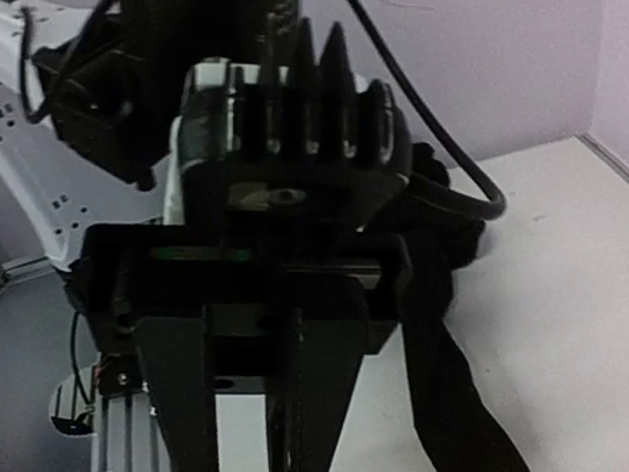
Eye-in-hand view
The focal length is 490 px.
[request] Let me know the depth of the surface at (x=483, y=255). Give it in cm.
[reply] 61 centimeters.
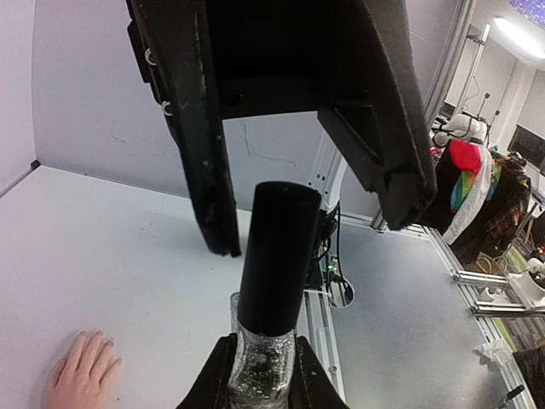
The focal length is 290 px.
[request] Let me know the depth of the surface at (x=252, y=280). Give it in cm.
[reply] 7 centimeters.
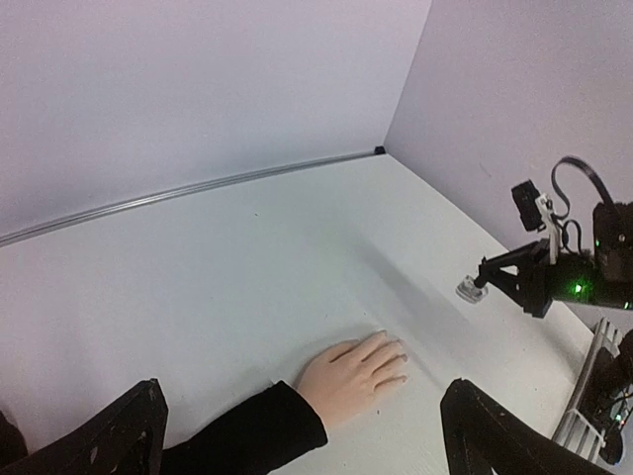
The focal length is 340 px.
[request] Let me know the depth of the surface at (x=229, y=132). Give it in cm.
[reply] 62 centimeters.
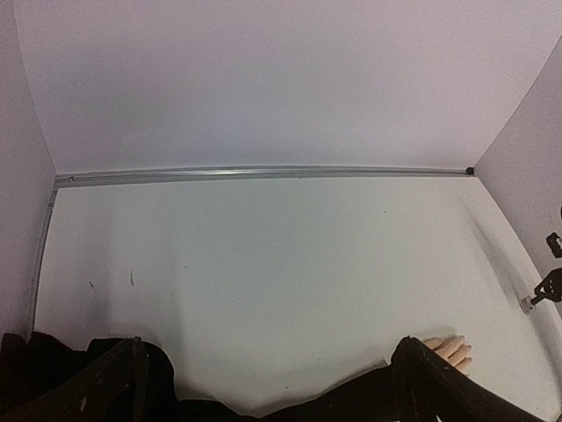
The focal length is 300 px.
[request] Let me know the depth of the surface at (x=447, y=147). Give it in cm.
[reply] 72 centimeters.
